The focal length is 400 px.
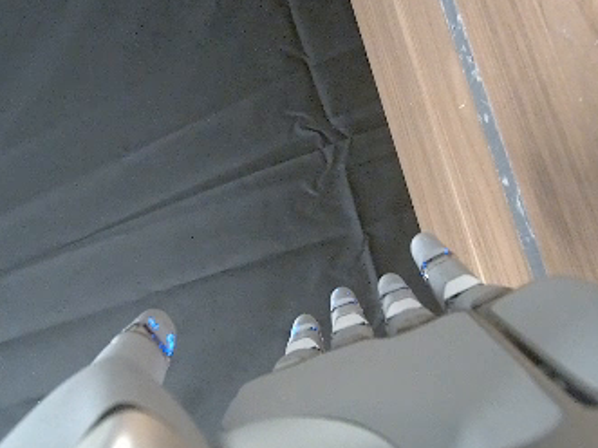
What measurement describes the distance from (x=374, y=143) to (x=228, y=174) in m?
0.197

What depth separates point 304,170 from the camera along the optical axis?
533 millimetres

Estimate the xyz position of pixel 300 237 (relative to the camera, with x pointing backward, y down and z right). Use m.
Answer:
(-0.520, 0.017, 0.002)

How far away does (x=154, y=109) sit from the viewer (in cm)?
57.9

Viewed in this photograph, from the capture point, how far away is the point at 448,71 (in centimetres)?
28.8

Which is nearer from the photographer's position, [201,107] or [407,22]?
[407,22]

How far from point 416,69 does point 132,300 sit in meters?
0.434

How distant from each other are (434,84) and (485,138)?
8.4 centimetres

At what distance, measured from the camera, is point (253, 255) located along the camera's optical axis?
0.524 metres

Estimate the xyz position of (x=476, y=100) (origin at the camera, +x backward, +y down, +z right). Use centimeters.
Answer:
(-25.7, -7.0, 11.0)

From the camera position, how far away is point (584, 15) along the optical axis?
0.153m

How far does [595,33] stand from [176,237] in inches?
19.12

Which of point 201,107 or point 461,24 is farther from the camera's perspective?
point 201,107

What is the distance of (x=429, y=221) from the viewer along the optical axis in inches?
17.81

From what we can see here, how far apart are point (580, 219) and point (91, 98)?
624 millimetres

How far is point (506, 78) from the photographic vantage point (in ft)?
0.708

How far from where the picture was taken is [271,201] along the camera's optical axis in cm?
53.2

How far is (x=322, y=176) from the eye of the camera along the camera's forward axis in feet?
1.733

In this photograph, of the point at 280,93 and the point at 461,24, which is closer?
the point at 461,24

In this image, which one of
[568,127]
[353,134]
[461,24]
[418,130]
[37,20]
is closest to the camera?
[568,127]

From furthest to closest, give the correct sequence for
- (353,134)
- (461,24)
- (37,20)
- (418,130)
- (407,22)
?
(37,20) > (353,134) > (418,130) > (407,22) > (461,24)

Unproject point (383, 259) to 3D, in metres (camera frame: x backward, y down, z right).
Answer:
(-0.503, 0.041, 0.106)

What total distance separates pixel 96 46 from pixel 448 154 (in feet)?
1.793
